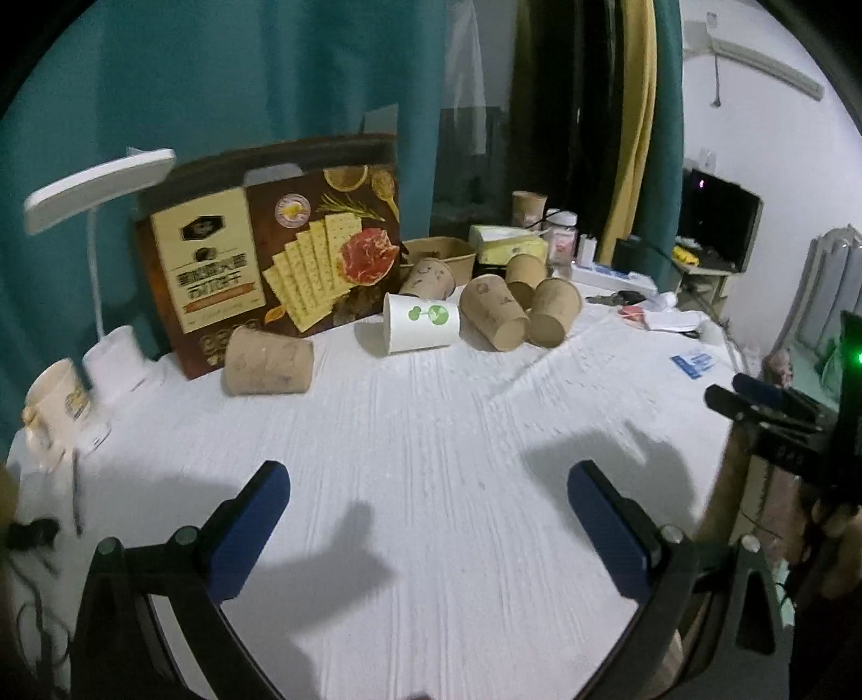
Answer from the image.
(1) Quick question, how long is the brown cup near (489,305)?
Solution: About 9.9 centimeters.
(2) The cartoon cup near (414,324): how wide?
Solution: Probably around 5.6 centimeters.
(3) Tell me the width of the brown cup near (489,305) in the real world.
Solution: Something like 5.9 centimeters.
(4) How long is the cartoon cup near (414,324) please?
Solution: It comes to about 8.6 centimeters.
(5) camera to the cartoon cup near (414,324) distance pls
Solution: It's 36.0 centimeters away.
